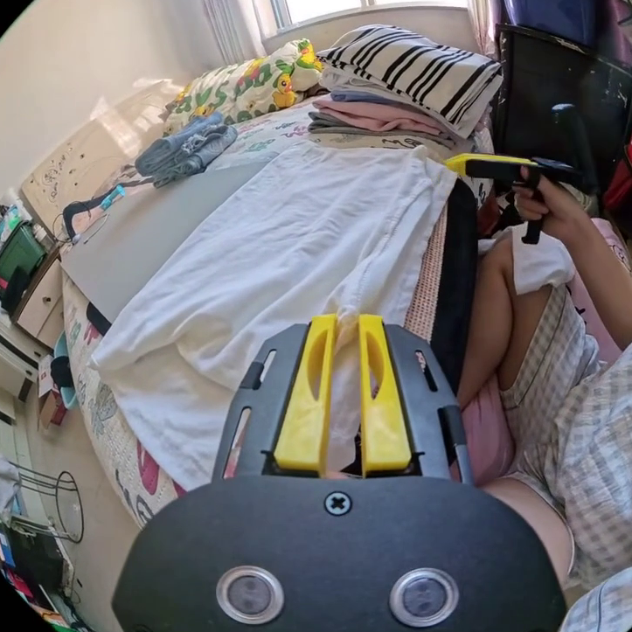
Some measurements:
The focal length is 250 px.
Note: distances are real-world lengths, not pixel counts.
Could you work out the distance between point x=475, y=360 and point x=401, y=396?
About 585 mm.

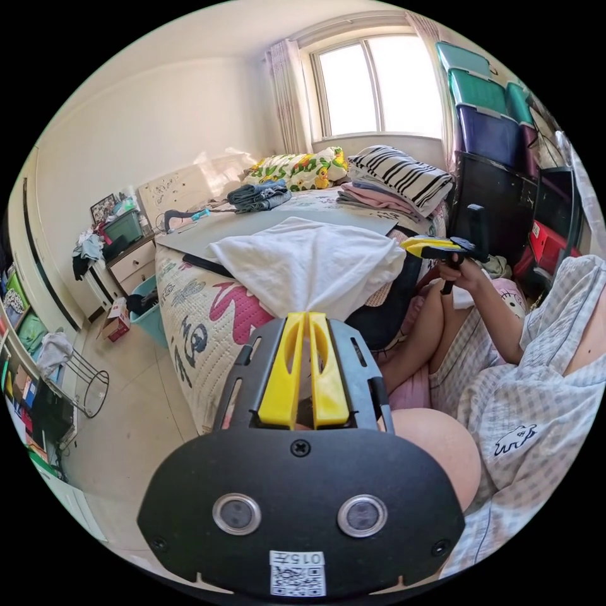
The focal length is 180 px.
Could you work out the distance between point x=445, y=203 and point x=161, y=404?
About 2338 mm.

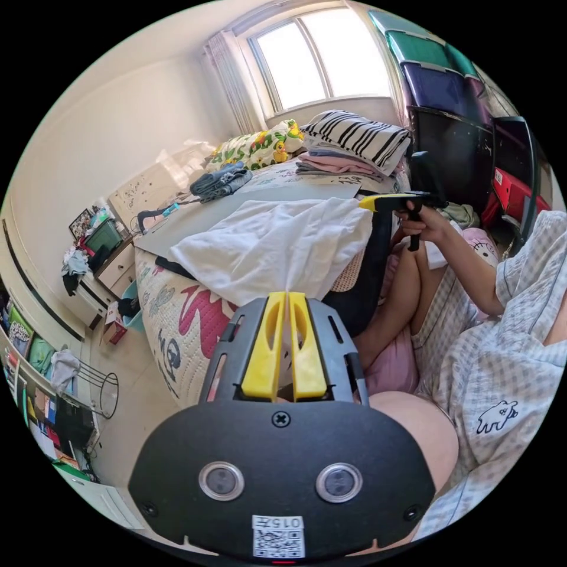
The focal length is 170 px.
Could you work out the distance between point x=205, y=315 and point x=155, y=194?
About 2856 mm.

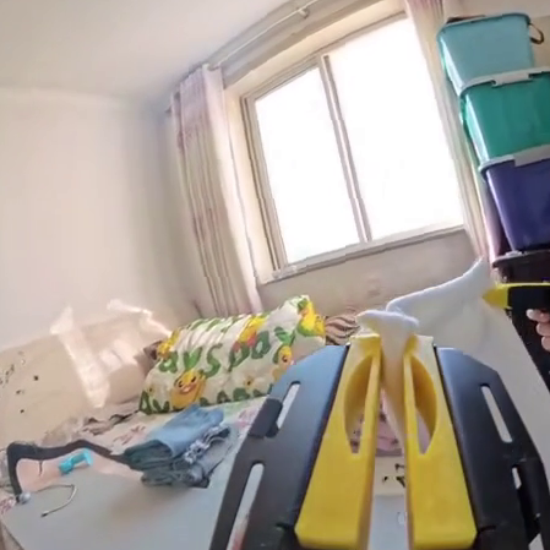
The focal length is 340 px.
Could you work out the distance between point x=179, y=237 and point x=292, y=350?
About 2267 mm.

